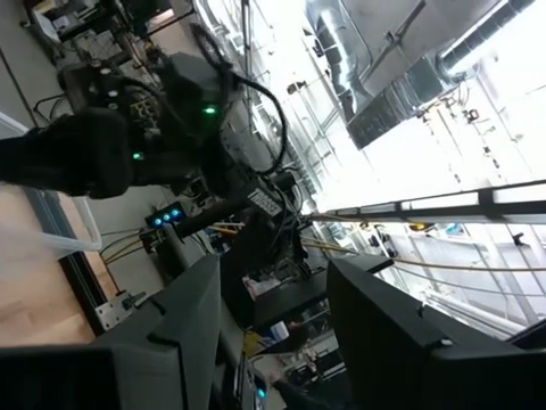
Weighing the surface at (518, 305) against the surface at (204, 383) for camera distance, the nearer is the surface at (204, 383).
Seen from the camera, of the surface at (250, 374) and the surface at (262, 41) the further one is the surface at (262, 41).
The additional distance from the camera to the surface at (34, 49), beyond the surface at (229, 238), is 2.21 metres.
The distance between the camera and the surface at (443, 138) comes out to 3.37 metres.
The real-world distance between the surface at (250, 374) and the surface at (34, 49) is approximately 3.92 metres.
